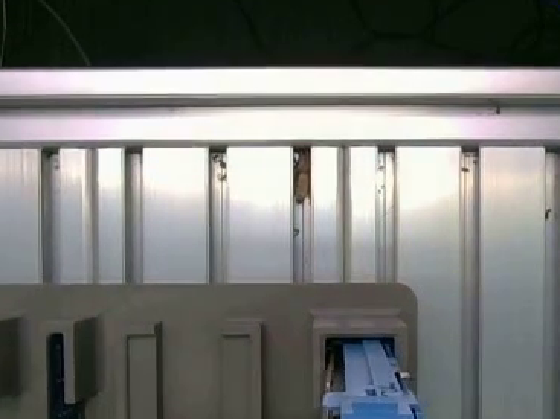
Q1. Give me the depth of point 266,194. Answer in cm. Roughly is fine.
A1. 29 centimeters from the camera.

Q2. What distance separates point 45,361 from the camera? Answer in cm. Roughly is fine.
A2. The camera is 26 centimeters from point 45,361.

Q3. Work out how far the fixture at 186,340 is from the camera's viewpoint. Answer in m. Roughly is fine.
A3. It's about 0.28 meters away.

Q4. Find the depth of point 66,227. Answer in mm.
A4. The depth is 297 millimeters.

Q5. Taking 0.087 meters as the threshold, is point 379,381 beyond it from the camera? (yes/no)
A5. yes

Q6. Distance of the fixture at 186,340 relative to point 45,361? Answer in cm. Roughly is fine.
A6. Roughly 6 centimeters in a straight line.

